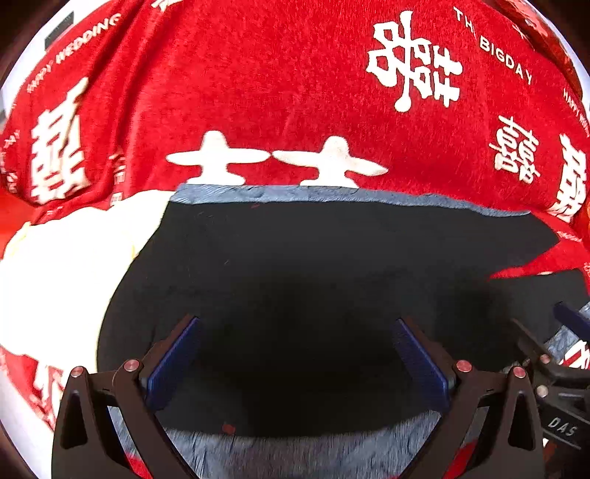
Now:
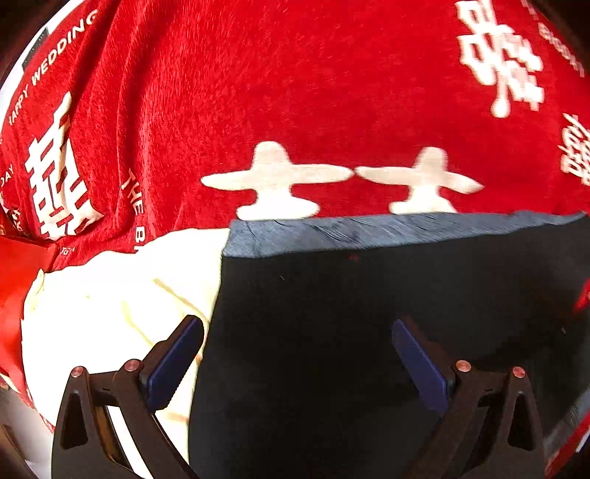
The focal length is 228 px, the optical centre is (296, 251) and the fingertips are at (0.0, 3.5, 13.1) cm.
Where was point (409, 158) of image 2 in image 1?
[315, 145]
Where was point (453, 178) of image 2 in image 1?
[357, 162]
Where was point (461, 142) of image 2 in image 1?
[362, 133]
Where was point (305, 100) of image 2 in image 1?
[240, 103]
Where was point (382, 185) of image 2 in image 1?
[295, 166]
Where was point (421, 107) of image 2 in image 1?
[325, 107]
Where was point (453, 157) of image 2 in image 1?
[354, 145]
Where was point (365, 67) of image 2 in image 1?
[284, 79]
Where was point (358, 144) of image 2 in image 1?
[275, 135]
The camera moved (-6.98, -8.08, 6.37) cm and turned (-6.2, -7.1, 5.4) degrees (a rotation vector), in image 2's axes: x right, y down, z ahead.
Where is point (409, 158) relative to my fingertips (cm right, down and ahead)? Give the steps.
Same point in image 1: (315, 145)
Lens distortion: too large to triangulate
Depth ~ 19.3 cm
Right of the camera ~ 11.3 cm
Down from the camera ~ -9.3 cm
From the fingertips = (right, down, depth) - fingertips = (11.3, -9.3, 19.3) - (0.0, 3.5, 13.1) = (11.3, -12.8, 6.2) cm
Between the fingers? no
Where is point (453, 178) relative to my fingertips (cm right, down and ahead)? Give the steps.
Same point in image 1: (357, 162)
Lens distortion: too large to triangulate
Depth ~ 19.8 cm
Right of the camera ~ 17.4 cm
Down from the camera ~ -8.1 cm
From the fingertips = (right, down, depth) - fingertips = (17.4, -8.1, 19.8) - (0.0, 3.5, 13.1) = (17.4, -11.6, 6.7) cm
Between the fingers? no
